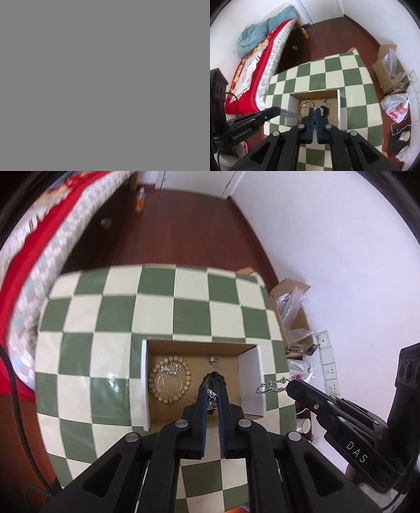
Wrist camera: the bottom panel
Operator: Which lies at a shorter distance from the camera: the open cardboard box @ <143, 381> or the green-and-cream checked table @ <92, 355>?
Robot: the open cardboard box
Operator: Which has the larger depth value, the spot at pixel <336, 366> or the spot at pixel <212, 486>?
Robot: the spot at pixel <336, 366>
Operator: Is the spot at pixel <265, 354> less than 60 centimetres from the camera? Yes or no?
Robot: yes
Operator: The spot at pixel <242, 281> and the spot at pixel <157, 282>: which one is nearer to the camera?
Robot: the spot at pixel <157, 282>
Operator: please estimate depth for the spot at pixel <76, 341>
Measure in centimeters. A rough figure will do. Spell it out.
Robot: twenty-one centimetres
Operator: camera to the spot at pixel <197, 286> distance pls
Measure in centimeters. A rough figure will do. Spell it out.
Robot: thirty-three centimetres
